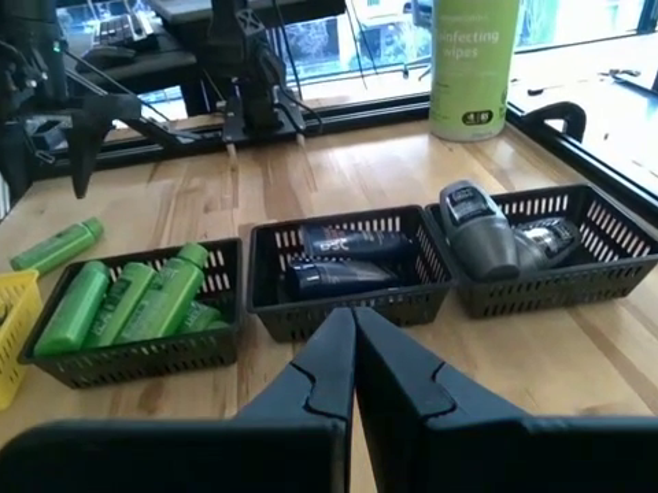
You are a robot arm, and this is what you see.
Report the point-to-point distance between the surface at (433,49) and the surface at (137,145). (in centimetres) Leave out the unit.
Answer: 45.8
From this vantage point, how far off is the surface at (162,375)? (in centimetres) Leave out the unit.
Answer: 33.7
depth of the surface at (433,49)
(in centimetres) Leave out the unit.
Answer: 58.8
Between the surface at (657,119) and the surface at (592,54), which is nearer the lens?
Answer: surface at (657,119)
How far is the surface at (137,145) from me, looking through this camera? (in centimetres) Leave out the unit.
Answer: 68.4
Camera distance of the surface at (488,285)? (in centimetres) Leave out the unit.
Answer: 31.6
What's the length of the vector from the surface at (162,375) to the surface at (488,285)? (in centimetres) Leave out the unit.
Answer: 25.1
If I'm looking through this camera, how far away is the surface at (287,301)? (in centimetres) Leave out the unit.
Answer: 38.8
